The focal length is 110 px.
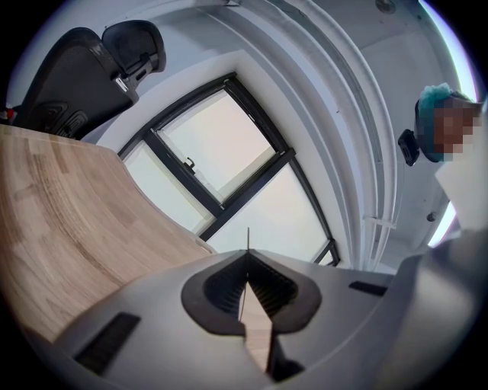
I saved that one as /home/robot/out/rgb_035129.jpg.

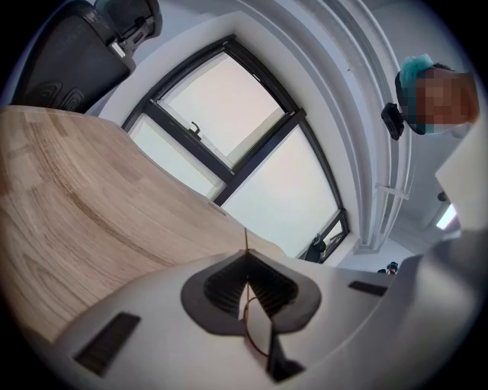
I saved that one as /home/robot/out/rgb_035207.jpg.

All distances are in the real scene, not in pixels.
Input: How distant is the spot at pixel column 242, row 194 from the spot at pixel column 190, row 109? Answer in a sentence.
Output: Going straight from the spot at pixel column 190, row 109 to the spot at pixel column 242, row 194 covers 78.8cm.
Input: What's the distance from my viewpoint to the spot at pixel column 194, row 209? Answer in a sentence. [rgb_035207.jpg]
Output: The depth of the spot at pixel column 194, row 209 is 37.9cm.
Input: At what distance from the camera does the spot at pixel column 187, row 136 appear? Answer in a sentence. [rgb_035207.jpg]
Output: Looking through the camera, the spot at pixel column 187, row 136 is about 69.1cm away.
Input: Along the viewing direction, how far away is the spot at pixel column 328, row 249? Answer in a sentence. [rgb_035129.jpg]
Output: The spot at pixel column 328, row 249 lies at roughly 153.6cm from the camera.
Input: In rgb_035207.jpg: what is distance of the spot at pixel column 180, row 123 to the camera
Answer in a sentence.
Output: The spot at pixel column 180, row 123 is at a depth of 67.1cm.
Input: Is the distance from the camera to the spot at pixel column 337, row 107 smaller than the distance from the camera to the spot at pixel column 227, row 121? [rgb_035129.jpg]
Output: Yep.
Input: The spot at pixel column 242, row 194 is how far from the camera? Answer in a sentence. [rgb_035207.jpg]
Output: Looking through the camera, the spot at pixel column 242, row 194 is about 100.5cm away.
